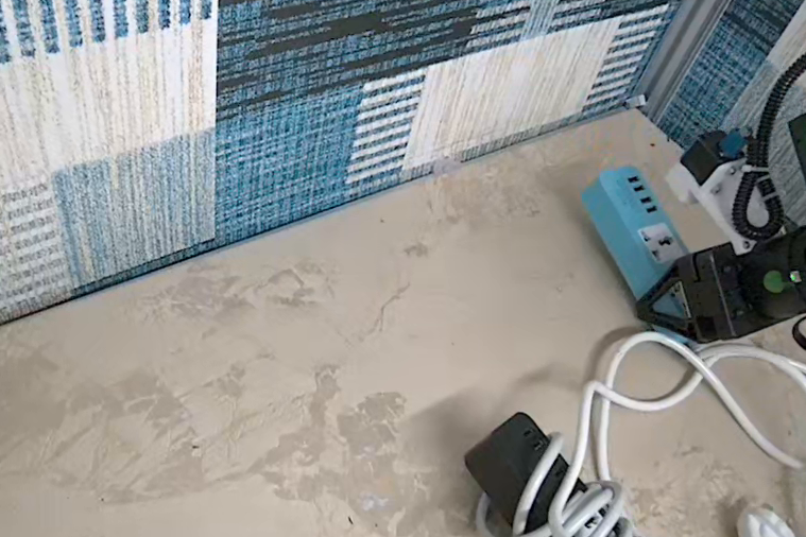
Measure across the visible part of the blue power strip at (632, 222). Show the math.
Real span ≈ 11.5 cm
Edge pixels: (604, 171), (663, 277)
Span in the image = √((663 − 604)² + (277 − 171)²) = 121 px
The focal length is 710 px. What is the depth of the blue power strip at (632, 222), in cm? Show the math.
Distance = focal length × real span ÷ span in the image = 710 × 11.5 ÷ 121 = 67.5 cm
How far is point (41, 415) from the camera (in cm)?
49.8
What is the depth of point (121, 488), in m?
0.47
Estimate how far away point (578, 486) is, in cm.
47.3
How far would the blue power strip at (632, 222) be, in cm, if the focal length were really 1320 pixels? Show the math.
Distance = focal length × real span ÷ span in the image = 1320 × 11.5 ÷ 121 = 125.5 cm
